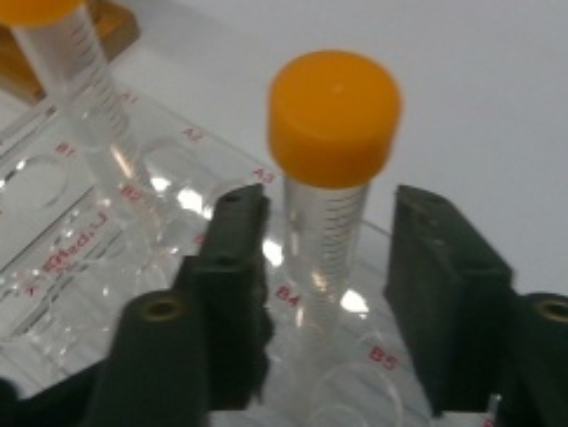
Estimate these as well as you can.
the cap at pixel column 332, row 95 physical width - 1.9 cm
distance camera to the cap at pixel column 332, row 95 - 7.8 cm
